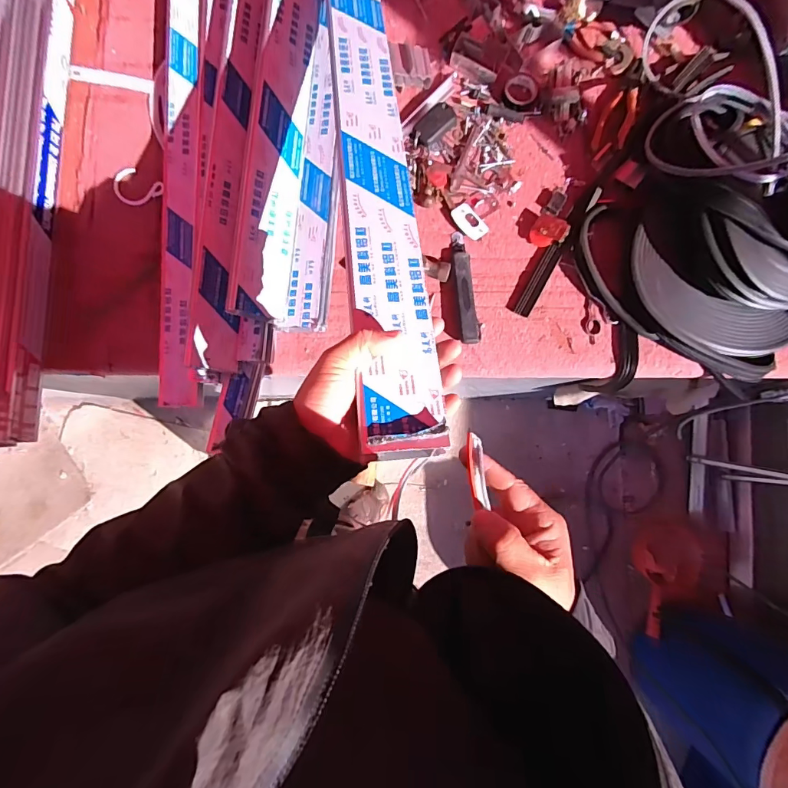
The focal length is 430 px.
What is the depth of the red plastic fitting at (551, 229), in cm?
63.7
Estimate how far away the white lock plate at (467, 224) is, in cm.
64.4
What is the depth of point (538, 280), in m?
0.64
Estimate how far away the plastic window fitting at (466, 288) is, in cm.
62.8
